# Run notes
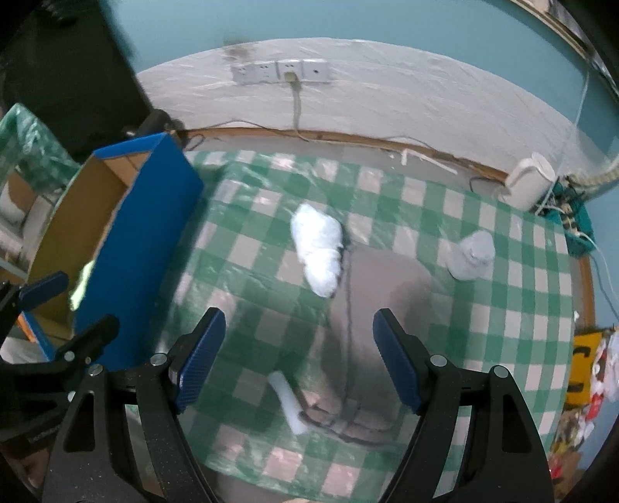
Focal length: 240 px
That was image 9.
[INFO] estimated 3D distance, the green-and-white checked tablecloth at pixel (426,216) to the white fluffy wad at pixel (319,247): 15.3 cm
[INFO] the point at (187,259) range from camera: 26.8 cm
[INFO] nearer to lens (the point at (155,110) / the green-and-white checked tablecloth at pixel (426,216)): The green-and-white checked tablecloth at pixel (426,216)
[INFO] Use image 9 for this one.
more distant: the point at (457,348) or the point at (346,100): The point at (346,100)
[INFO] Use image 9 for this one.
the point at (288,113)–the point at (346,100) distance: 23.0 cm
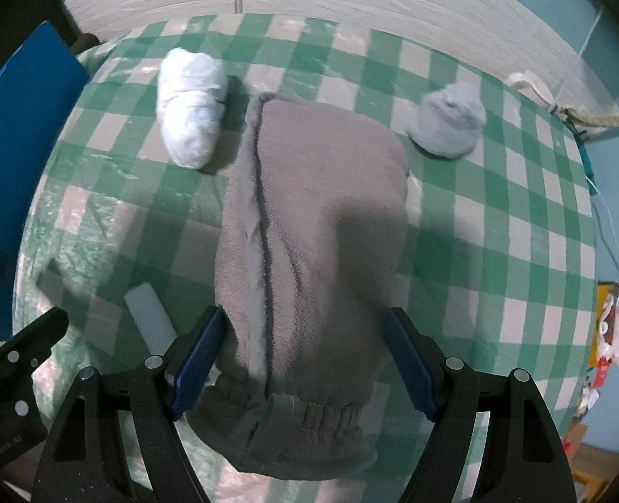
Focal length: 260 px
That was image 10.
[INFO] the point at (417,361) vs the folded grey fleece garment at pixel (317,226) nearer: The point at (417,361)
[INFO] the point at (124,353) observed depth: 12.6 cm
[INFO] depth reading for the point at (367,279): 11.9 cm
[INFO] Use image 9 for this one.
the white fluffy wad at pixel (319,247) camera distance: 23.4 cm
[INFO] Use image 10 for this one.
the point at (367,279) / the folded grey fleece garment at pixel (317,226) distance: 3.5 cm
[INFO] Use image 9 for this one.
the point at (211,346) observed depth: 9.2 cm
